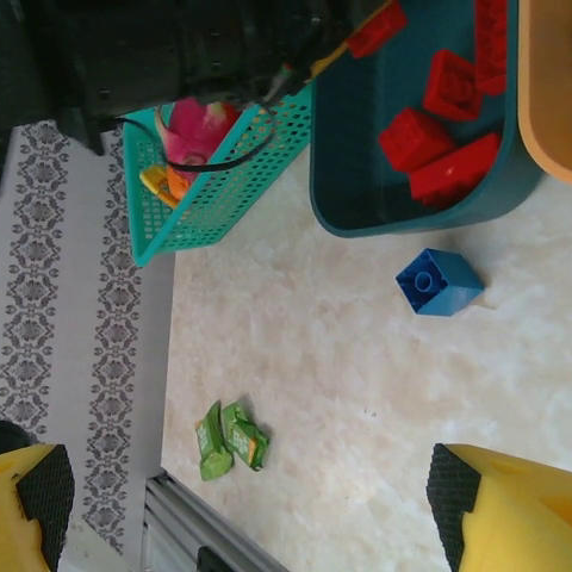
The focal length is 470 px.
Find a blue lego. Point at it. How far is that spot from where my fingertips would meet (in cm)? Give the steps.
Where the fingertips would meet: pixel (252, 468), depth ≈ 9.3 cm
Blue lego: pixel (437, 283), depth ≈ 30.3 cm
Ahead = object depth - fingertip depth = 30.3 - 9.3 = 21.0 cm
Right of the fingertips ≈ 12.2 cm
Down from the fingertips ≈ -4.1 cm
Distance = sqrt(ahead^2 + right^2 + down^2) = sqrt(21.0^2 + 12.2^2 + (-4.1)^2) = 24.6 cm
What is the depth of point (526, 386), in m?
0.29
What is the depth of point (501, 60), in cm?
29.1
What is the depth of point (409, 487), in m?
0.35
